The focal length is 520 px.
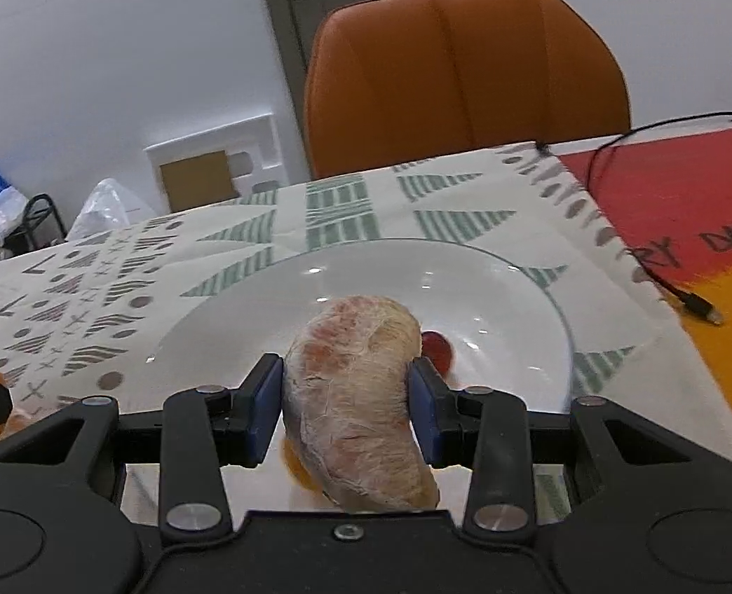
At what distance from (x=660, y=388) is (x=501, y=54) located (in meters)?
0.630

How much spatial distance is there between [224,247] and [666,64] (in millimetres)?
1045

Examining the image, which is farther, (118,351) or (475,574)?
(118,351)

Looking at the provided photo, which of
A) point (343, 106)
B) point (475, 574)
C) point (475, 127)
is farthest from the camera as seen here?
point (475, 127)

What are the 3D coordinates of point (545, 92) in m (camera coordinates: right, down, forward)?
(0.269, -0.297, 0.703)

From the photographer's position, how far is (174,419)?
8.4 centimetres

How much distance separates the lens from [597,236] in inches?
12.01

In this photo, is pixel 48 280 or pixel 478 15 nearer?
pixel 48 280

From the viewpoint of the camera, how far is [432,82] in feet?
2.320

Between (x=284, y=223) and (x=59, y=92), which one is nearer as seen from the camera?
(x=284, y=223)

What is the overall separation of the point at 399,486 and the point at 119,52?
180.9cm

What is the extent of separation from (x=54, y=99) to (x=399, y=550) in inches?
78.21

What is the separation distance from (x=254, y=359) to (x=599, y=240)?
0.218m

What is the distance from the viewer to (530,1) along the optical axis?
670 mm

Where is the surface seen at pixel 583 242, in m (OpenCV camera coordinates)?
(0.139, -0.032, 0.313)

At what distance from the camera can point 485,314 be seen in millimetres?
262

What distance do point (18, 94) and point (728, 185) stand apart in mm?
2058

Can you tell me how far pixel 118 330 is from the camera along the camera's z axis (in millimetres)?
350

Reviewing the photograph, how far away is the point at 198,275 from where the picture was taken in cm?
39.9

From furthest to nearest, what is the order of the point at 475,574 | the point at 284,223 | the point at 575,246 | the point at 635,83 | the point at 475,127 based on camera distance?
the point at 635,83 → the point at 475,127 → the point at 284,223 → the point at 575,246 → the point at 475,574

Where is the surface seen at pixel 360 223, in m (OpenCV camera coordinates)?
(-0.005, -0.059, 0.413)

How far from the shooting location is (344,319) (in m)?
0.145

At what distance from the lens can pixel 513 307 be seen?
250 millimetres
